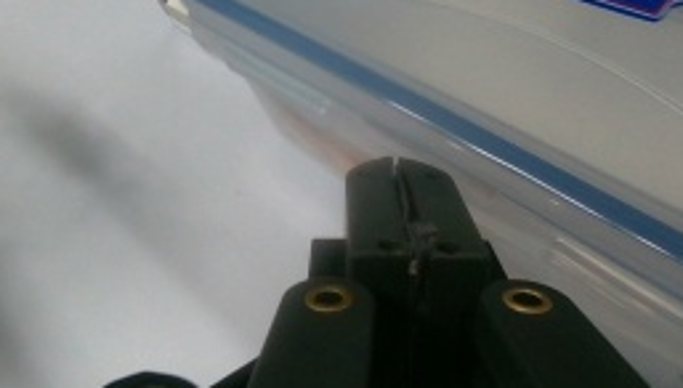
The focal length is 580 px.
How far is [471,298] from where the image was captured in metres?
0.080

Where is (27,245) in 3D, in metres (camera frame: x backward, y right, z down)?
(-0.224, -0.122, 0.020)

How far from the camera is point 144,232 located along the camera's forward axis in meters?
0.212

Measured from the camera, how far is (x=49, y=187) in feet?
0.785

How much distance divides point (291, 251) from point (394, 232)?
111 mm

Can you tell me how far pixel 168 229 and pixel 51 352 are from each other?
55 mm

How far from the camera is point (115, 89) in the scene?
0.265 meters

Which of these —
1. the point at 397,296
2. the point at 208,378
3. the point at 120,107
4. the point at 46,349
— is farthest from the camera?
the point at 120,107

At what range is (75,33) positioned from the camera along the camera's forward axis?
301 mm

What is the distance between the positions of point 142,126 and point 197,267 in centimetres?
8.1

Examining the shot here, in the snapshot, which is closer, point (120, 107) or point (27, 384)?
point (27, 384)

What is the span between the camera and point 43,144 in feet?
0.839

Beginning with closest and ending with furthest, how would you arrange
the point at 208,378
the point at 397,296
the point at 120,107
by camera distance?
the point at 397,296, the point at 208,378, the point at 120,107

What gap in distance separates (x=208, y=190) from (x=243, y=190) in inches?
0.57

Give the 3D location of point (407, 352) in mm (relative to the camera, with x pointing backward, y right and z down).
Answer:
(-82, 9, 22)

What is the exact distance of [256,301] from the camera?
0.184m

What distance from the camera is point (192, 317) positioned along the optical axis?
7.36 inches

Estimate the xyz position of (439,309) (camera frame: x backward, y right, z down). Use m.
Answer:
(-0.080, 0.013, 0.016)

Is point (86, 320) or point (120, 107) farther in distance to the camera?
point (120, 107)

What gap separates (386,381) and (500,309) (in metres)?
0.021

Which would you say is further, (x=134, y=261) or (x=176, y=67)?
(x=176, y=67)

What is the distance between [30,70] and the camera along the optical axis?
0.959 ft
